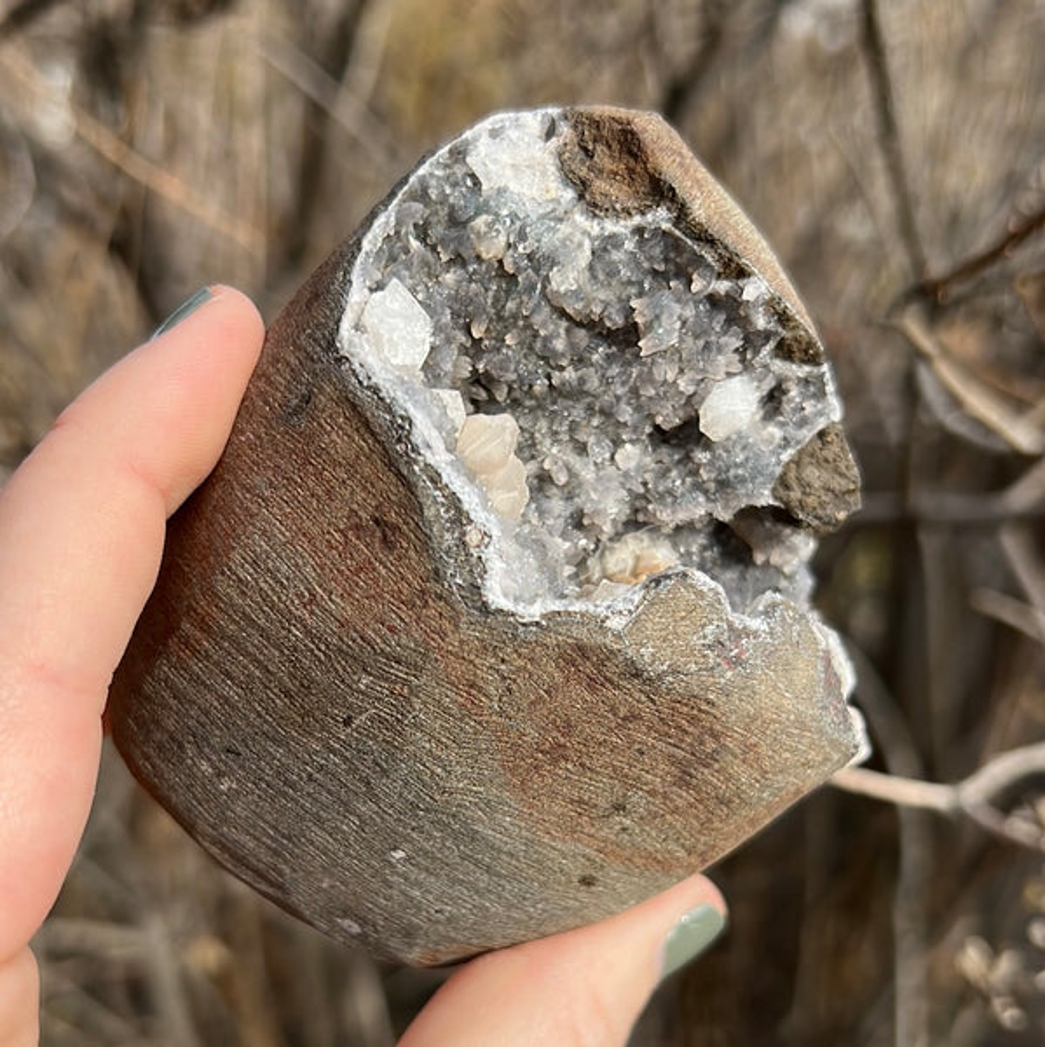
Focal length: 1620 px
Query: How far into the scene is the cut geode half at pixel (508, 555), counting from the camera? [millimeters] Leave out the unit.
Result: 171
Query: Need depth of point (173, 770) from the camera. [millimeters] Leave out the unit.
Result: 193
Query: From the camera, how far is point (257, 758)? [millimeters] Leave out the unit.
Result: 184
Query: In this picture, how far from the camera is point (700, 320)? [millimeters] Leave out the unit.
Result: 180
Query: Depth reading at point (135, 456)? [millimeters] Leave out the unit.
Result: 188
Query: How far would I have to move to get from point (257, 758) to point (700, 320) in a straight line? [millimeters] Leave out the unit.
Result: 70
